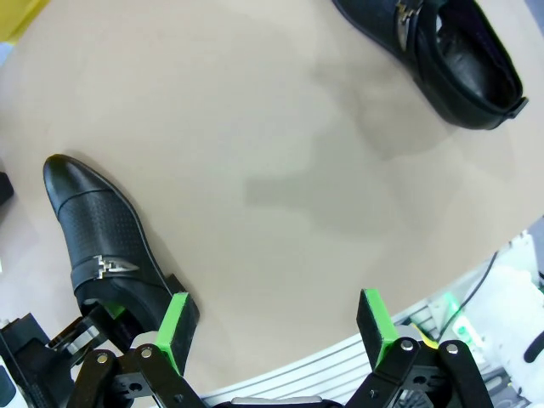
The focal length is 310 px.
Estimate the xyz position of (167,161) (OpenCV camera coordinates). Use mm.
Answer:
(-111, -52, 315)

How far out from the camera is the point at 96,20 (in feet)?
0.905

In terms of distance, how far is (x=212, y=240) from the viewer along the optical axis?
0.335 metres

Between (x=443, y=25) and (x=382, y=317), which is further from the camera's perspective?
(x=443, y=25)

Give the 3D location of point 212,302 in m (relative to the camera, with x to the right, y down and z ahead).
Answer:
(-0.071, 0.111, 0.357)

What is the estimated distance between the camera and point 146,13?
272 mm

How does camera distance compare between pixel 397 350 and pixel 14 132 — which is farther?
pixel 14 132

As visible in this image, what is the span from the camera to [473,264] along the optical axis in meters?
0.317

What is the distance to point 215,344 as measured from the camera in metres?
0.375

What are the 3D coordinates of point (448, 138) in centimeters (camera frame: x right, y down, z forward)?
(18.6, -7.6, 28.2)

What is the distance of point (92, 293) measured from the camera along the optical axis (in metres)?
0.264

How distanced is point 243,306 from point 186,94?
0.247 m

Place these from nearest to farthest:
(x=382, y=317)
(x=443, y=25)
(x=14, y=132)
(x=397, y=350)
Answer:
(x=397, y=350) → (x=382, y=317) → (x=443, y=25) → (x=14, y=132)

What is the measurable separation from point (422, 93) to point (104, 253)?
0.359m

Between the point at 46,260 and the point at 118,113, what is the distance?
25.4cm

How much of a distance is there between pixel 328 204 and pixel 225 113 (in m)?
0.139

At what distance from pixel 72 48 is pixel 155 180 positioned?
8.16 inches

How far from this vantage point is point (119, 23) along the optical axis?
276 millimetres

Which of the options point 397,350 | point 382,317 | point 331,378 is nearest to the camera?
point 397,350

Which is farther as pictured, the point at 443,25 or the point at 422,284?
the point at 422,284

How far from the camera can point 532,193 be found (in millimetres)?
285

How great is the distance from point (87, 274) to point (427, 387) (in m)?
0.300

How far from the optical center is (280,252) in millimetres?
331
